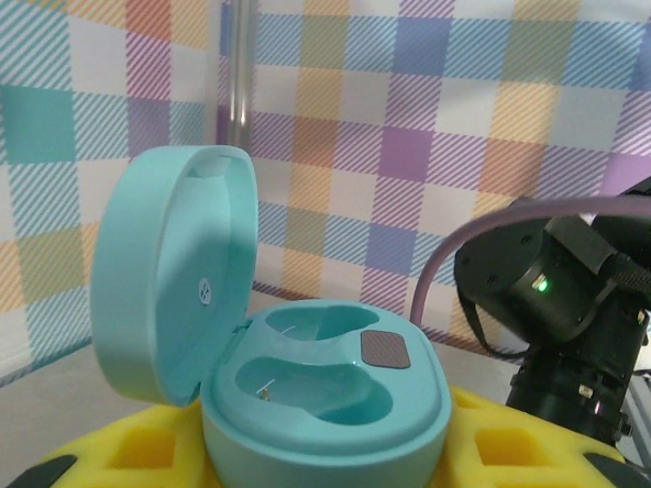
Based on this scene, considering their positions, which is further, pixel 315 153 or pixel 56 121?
pixel 315 153

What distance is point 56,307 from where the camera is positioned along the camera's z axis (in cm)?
58.0

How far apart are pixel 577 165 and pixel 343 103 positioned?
1.309 ft

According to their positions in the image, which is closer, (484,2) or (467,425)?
(467,425)

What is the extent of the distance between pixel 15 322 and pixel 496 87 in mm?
759

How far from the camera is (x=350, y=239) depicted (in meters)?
0.837

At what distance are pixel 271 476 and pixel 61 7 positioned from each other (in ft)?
2.068

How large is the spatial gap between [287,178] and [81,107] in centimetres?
38.9

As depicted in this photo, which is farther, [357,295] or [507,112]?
[357,295]

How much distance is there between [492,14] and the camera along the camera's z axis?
663 mm

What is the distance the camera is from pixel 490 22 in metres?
0.666

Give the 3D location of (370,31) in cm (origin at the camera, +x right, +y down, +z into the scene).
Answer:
(7.6, -36.4, 73.7)

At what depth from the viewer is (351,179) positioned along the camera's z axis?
2.656 ft

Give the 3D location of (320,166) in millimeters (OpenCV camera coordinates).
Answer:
(-10, -148, 827)

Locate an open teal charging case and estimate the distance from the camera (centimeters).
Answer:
(330,411), 7.1 centimeters

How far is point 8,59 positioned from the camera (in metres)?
0.468

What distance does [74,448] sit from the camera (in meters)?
0.061

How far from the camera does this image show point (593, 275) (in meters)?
0.236
